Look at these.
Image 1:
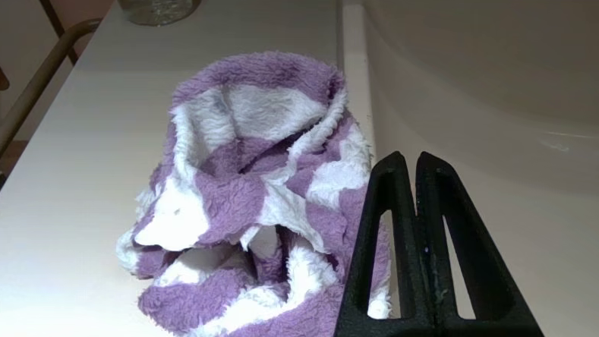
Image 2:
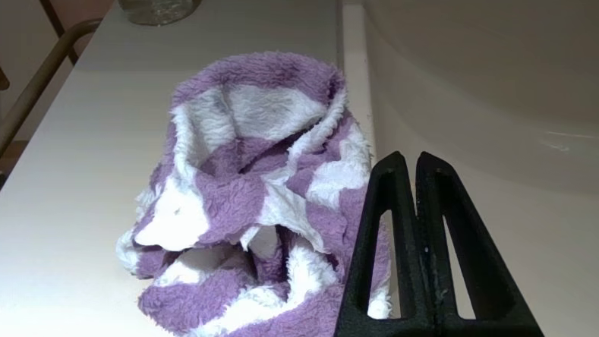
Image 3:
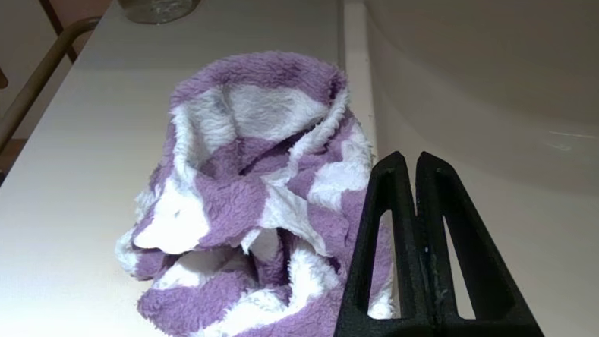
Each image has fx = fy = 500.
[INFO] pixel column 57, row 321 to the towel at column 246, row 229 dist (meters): 0.154
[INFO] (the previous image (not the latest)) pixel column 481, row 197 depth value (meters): 0.362
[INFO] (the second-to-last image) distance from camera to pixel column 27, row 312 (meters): 0.277
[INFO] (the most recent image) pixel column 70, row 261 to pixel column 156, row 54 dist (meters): 0.237
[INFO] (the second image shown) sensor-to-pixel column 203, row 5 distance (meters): 0.547
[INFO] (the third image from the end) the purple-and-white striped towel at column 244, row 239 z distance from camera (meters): 0.176
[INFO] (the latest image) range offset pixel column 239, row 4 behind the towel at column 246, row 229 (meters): 0.363
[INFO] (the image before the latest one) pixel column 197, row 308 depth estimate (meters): 0.186
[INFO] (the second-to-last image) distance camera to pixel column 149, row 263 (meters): 0.275
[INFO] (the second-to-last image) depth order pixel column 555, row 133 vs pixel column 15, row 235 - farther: pixel column 555, row 133
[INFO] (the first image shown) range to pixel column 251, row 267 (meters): 0.192
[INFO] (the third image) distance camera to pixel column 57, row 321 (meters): 0.270
